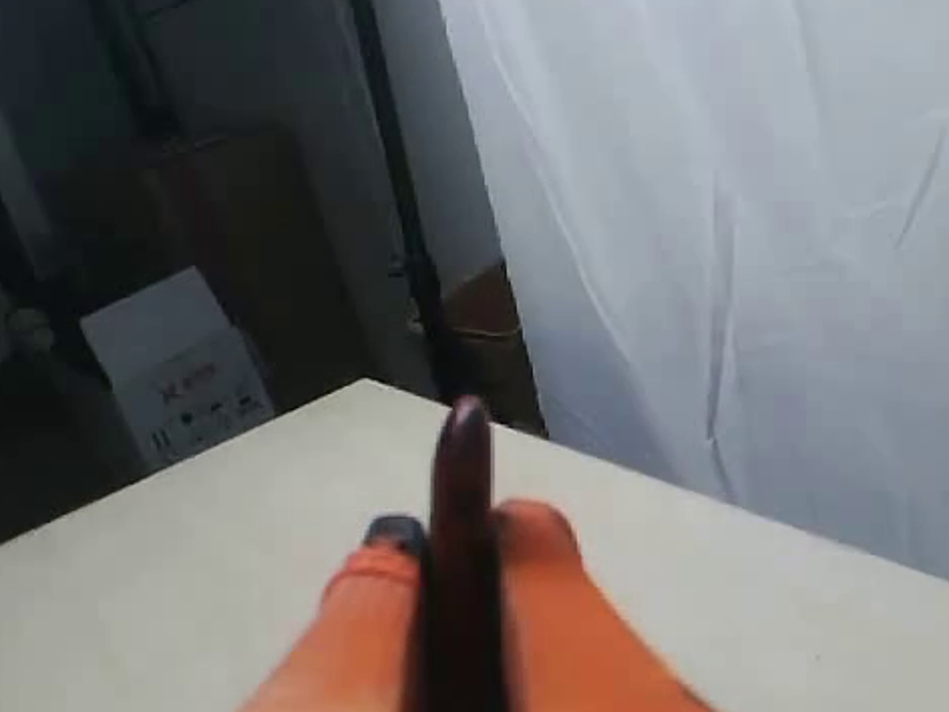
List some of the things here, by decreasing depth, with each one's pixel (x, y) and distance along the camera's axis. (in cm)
brown cardboard box: [242, 210]; 167.1 cm
white cardboard box: [181, 381]; 149.2 cm
brown cardboard box: [481, 312]; 92.2 cm

